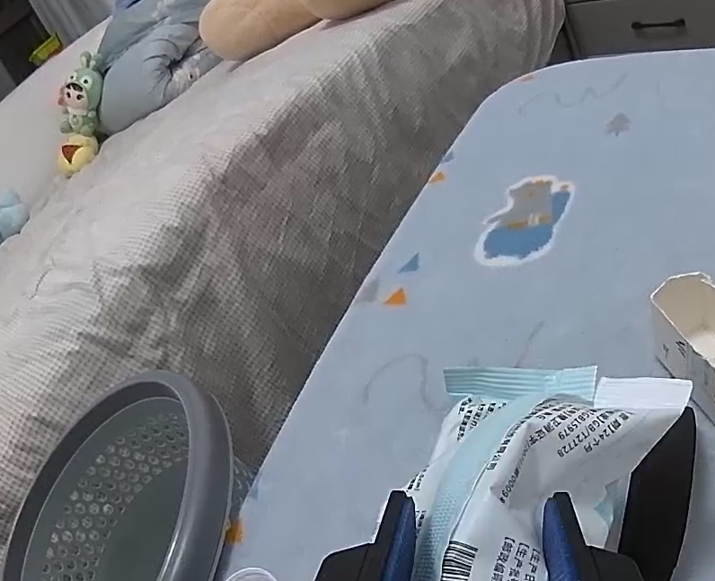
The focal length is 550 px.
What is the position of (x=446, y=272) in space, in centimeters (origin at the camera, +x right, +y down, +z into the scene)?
(5.4, -1.1, 33.5)

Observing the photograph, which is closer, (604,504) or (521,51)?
(604,504)

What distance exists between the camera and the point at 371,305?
349 millimetres

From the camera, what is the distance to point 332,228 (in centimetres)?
71.2

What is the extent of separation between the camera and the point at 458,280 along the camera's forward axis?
0.325 m

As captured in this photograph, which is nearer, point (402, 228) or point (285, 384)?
point (402, 228)

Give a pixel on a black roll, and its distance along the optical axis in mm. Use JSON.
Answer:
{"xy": [658, 506], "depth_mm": 147}

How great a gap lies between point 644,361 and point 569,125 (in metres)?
0.241

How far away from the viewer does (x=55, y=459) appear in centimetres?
41.4

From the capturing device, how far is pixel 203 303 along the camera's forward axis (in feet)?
1.933

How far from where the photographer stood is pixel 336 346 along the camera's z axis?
1.113 feet

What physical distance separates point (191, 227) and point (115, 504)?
29.2 cm

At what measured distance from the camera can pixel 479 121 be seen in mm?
472

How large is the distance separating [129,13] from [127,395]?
1510 mm

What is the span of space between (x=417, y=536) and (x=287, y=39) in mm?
1115

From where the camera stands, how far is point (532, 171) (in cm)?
37.1

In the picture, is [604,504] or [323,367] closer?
[604,504]

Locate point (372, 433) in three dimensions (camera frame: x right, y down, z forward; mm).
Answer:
(7, 72, 274)
